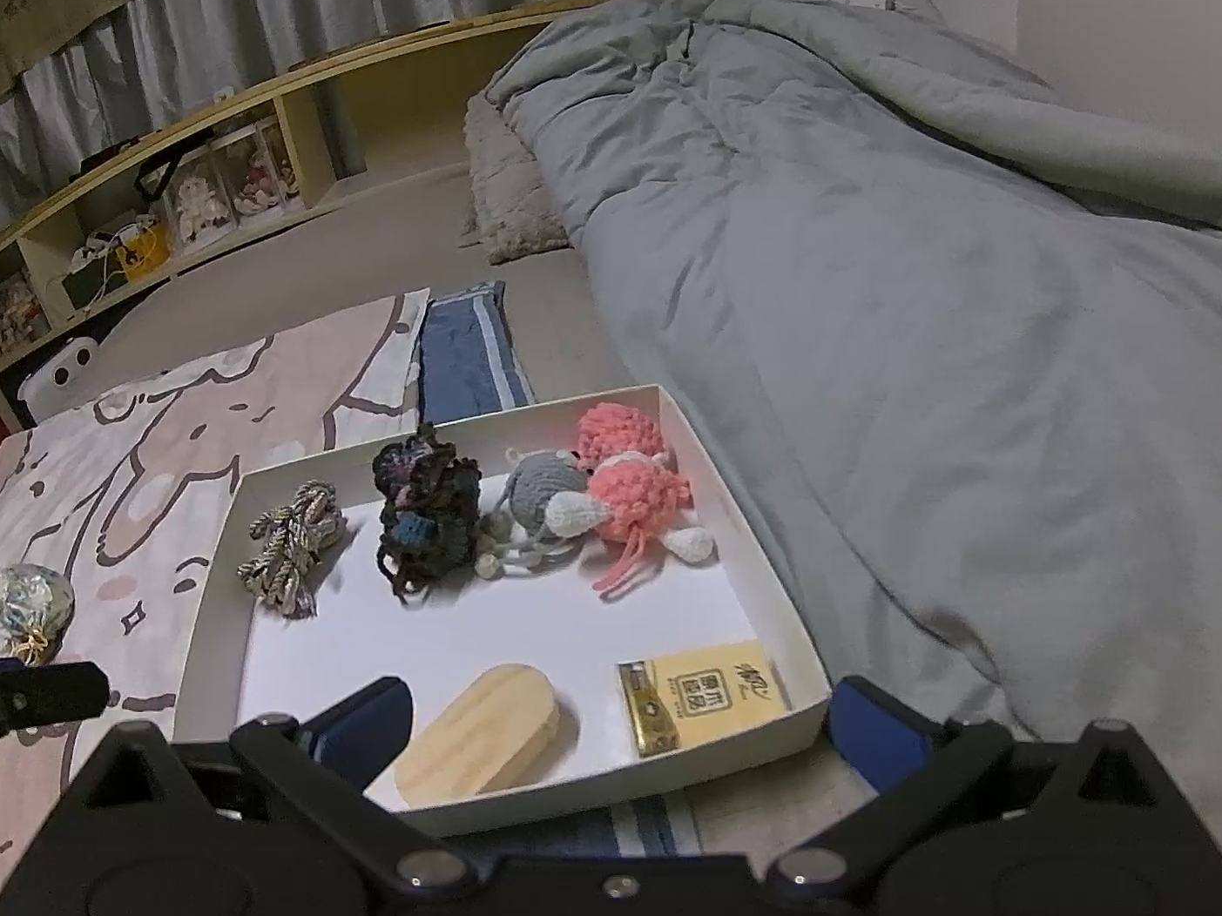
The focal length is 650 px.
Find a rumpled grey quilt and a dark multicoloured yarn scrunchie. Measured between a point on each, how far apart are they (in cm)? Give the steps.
Rumpled grey quilt: at (962, 310), depth ≈ 27.9 cm
Dark multicoloured yarn scrunchie: at (427, 515), depth ≈ 36.2 cm
Difference in the image plane ≈ 29.9 cm
Depth difference = 36.2 − 27.9 = 8.3 cm
Total distance = √(difference in the image plane² + depth difference²) = √(29.9² + 8.3²) = 31.0 cm
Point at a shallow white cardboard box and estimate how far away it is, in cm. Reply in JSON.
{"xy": [797, 684], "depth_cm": 29.4}
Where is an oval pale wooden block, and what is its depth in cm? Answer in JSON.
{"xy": [483, 737], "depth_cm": 28.3}
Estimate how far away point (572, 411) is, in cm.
44.5
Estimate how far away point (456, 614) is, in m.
0.368
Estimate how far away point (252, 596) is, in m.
0.379
